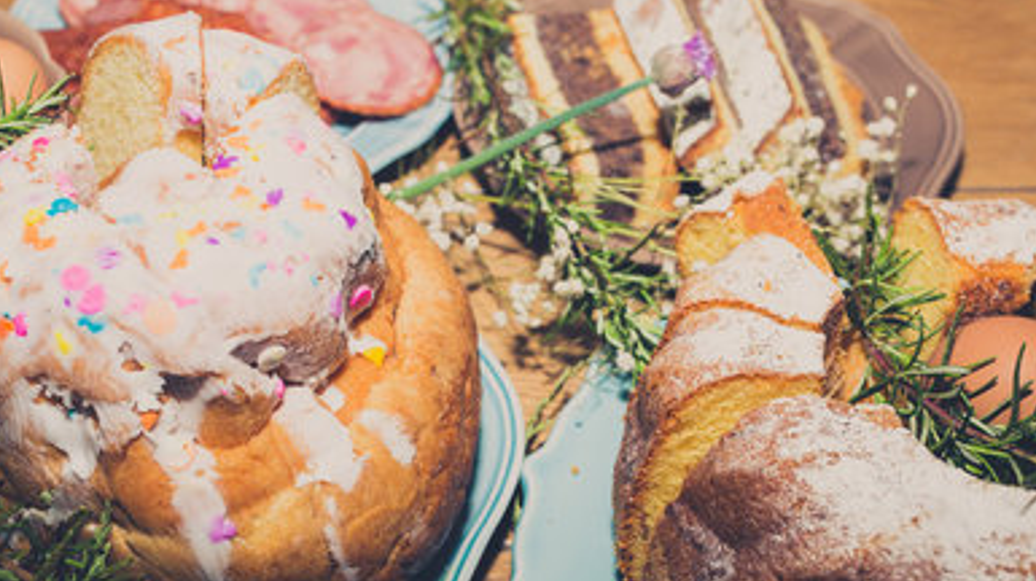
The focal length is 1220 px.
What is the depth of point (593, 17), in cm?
59.1
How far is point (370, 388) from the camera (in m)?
0.402
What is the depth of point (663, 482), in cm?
43.0
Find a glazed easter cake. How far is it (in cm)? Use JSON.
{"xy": [208, 332], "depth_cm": 37.0}
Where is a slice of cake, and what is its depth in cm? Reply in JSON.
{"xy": [606, 130], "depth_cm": 55.7}
